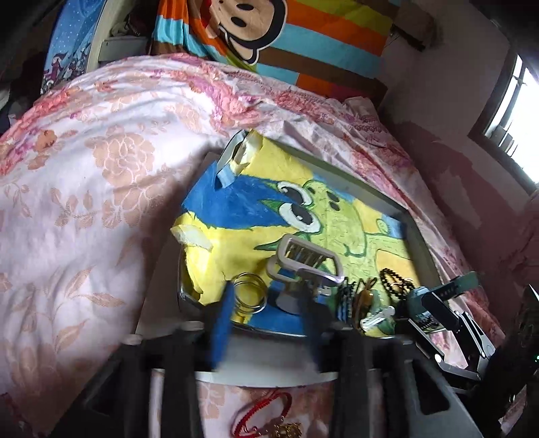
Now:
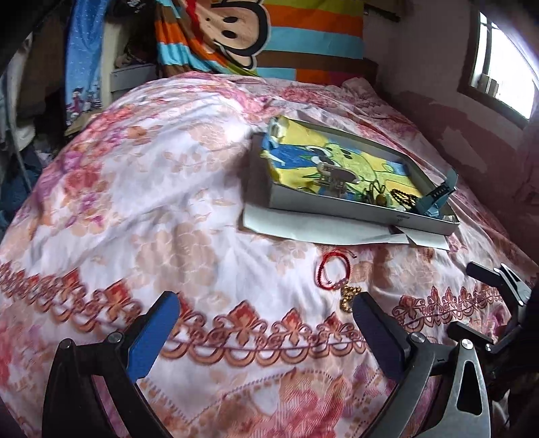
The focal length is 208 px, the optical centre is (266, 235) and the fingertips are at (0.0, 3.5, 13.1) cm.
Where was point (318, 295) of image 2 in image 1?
out of view
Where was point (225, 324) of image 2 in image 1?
out of view
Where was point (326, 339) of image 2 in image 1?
out of view
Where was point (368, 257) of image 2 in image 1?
[323, 384]
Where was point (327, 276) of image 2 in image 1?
[251, 425]
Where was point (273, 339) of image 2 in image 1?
out of view
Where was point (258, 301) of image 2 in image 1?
out of view
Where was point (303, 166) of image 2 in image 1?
[261, 225]
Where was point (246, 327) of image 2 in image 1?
out of view
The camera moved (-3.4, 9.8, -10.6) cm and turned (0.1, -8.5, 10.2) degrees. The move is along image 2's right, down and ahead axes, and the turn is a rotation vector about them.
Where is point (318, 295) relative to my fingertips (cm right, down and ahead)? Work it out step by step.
Same point in image 1: out of view, so can't triangulate
Depth ≈ 19.2 cm
Right of the camera ≈ 5.0 cm
Down from the camera ≈ 5.9 cm
From the fingertips = (right, down, depth) - fingertips = (5.0, 5.9, 19.2) - (0.0, 3.5, 13.1) = (5.0, 2.4, 6.1) cm
Would closing now pinch that exact spot? no
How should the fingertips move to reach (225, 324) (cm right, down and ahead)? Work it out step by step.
Same point in image 1: out of view, so can't triangulate
Depth ≈ 13.7 cm
Right of the camera ≈ -3.0 cm
Down from the camera ≈ 6.4 cm
From the fingertips = (right, down, depth) - fingertips = (-3.0, 6.4, 13.7) - (0.0, 3.5, 13.1) = (-3.0, 2.9, 0.6) cm
Would closing now pinch that exact spot? no
